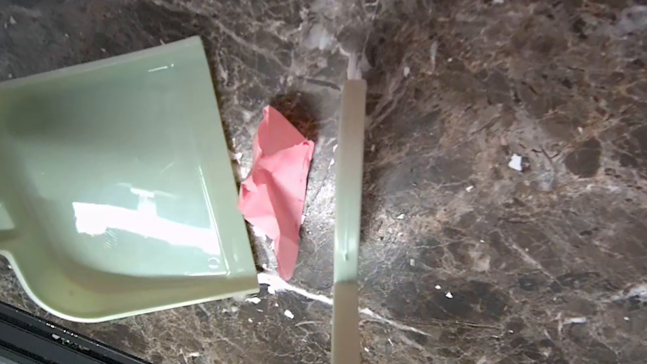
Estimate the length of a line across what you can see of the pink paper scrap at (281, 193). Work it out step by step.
Actual size ≈ 3.7 cm
Opposite edges: (241, 187), (305, 198)
Apparent size = √((305 − 241)² + (198 − 187)²) = 65 px
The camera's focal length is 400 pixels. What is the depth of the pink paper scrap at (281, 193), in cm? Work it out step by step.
Depth = focal length × actual size / apparent size = 400 × 3.7 / 65 = 22.8 cm
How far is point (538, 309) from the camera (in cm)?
22.6
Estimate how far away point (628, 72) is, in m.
0.17
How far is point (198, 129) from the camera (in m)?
0.21
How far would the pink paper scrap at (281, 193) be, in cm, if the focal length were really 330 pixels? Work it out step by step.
Depth = focal length × actual size / apparent size = 330 × 3.7 / 65 = 18.8 cm
